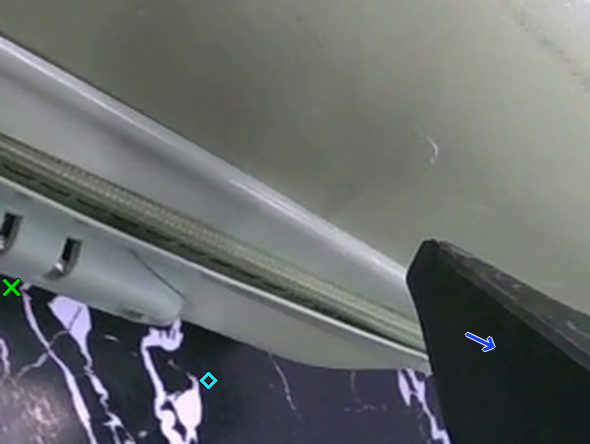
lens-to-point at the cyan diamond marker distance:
0.33 m.
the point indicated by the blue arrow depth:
0.12 m.
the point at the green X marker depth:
0.27 m.
